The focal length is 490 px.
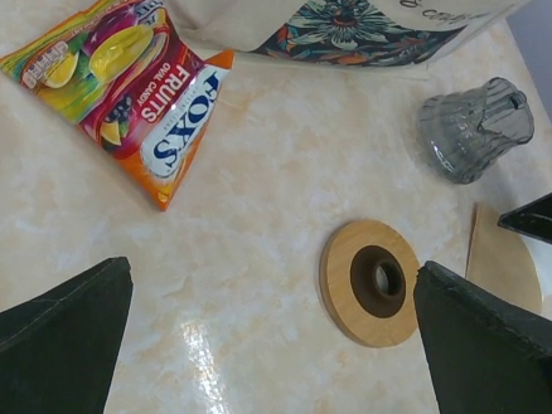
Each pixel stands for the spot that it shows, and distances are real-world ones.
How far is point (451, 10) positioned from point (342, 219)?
0.671ft

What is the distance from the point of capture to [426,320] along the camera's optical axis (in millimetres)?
138

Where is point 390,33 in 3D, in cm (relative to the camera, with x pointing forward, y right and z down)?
(39.6, 9.1, -13.9)

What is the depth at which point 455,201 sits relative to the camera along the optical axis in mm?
574

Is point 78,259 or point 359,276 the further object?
point 359,276

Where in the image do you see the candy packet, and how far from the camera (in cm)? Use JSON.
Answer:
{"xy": [127, 79], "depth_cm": 34.2}

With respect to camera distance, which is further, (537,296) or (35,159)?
(537,296)

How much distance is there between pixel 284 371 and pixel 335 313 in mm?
69

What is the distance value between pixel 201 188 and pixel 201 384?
155 millimetres

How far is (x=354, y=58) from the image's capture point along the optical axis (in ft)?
1.522

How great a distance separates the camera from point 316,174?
1.568 ft

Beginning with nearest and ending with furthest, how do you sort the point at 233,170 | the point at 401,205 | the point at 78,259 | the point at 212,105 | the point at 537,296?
the point at 78,259 → the point at 212,105 → the point at 233,170 → the point at 401,205 → the point at 537,296

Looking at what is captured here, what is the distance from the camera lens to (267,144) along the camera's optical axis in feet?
1.504

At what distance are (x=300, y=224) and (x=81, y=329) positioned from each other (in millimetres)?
345

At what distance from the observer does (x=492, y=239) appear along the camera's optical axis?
0.586 m

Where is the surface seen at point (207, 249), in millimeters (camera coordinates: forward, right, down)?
(395, -55, 34)

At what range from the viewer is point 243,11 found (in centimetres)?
38.3

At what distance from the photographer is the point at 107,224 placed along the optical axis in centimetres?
35.9
